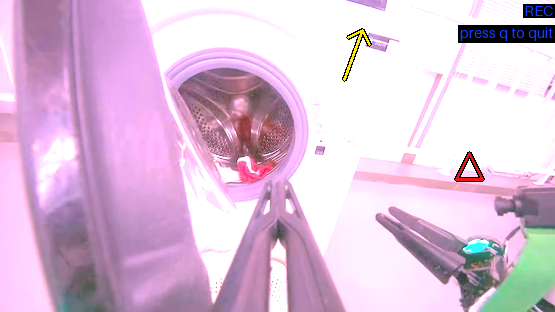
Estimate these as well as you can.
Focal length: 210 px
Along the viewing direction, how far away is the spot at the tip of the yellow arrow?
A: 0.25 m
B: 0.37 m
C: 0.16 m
B

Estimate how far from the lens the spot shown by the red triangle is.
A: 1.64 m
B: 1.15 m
A

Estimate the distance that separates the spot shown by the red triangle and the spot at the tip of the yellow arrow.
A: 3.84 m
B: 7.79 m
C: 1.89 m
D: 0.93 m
C

